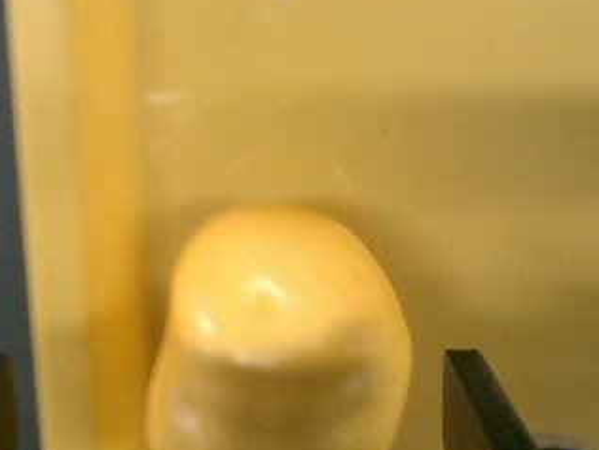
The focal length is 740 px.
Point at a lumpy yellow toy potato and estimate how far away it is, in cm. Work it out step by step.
Position in the image: (275, 376)
Endpoints: (158, 358), (403, 413)
Size in the image = sqrt((403 - 158)**2 + (413 - 358)**2) = 251 px
Real size ~ 6.8 cm
Distance from the camera = focal length * real size / size in the image = 740 * 6.8 / 251 = 20.0 cm
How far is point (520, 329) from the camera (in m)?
0.22
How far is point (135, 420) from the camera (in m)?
0.22
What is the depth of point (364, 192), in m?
0.21
